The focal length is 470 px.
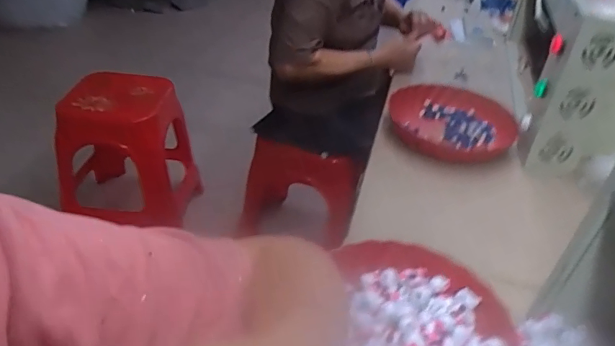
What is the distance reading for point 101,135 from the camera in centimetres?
139.1

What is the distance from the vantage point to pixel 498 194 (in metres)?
0.907

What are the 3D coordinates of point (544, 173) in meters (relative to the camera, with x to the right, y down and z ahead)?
(0.431, 0.001, 0.859)

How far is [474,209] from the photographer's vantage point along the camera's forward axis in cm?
94.0

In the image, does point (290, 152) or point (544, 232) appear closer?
point (544, 232)

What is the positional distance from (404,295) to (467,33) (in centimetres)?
102.5

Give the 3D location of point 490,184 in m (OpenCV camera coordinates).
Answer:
(0.348, 0.023, 0.901)

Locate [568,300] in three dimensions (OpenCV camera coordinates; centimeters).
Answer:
(29.2, 14.3, 52.8)

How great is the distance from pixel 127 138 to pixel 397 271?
1.036 metres

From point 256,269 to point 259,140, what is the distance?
26.41 inches

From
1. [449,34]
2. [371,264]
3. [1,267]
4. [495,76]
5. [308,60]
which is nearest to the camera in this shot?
[1,267]

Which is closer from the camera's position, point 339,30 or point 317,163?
point 339,30

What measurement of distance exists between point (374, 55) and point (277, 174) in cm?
40.9

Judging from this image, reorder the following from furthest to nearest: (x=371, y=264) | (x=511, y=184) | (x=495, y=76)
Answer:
1. (x=495, y=76)
2. (x=511, y=184)
3. (x=371, y=264)

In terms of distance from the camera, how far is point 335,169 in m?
1.265

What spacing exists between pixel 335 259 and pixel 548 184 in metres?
0.487

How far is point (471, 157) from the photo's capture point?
0.865 metres

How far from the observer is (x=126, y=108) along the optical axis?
1380 millimetres

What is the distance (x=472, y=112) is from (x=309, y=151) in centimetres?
45.3

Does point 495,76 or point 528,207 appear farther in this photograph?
point 495,76

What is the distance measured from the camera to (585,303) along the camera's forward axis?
52.1 cm

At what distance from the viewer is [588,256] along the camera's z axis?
19.81 inches

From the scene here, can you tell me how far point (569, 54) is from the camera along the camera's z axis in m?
0.731
